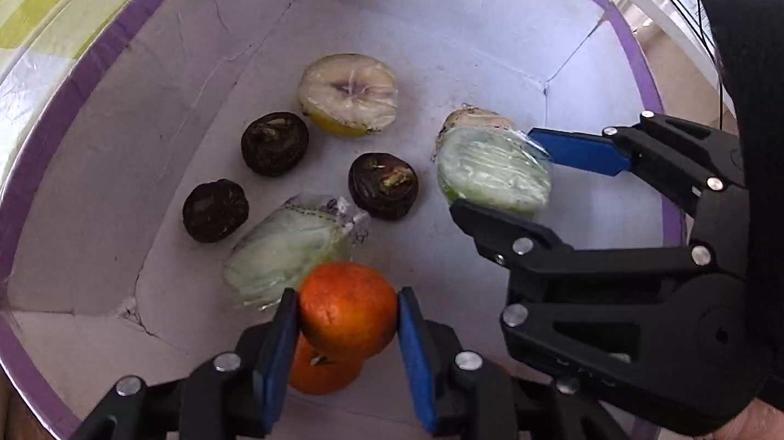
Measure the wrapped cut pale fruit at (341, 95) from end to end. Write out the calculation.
Actual size ≈ 6.0 cm
Endpoints: (296, 95), (398, 95)
Size in pixels = 398 - 296 = 102 px
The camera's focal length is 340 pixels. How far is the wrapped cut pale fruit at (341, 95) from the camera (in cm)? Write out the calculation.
Depth = focal length * actual size / size in pixels = 340 * 6.0 / 102 = 20.0 cm
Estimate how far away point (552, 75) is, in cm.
24.3
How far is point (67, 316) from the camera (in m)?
0.102
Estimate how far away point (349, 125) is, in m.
0.183
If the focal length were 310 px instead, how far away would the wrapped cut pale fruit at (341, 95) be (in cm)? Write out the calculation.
Depth = focal length * actual size / size in pixels = 310 * 6.0 / 102 = 18.2 cm
